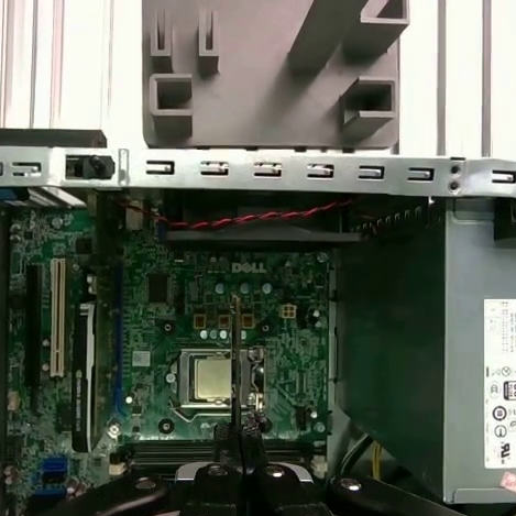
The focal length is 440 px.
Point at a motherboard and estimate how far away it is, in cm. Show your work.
Pixel: (119, 330)
Endpoints: (9, 359), (328, 365)
Span in the image = sqrt((328 - 9)^2 + (365 - 359)^2) = 319 px
Physical span ≈ 24.2 cm
Depth = focal length * physical span / span in the image = 440 * 24.2 / 319 = 33.4 cm
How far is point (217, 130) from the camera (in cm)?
34.5
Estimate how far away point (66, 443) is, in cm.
32.4
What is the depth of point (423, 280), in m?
0.217
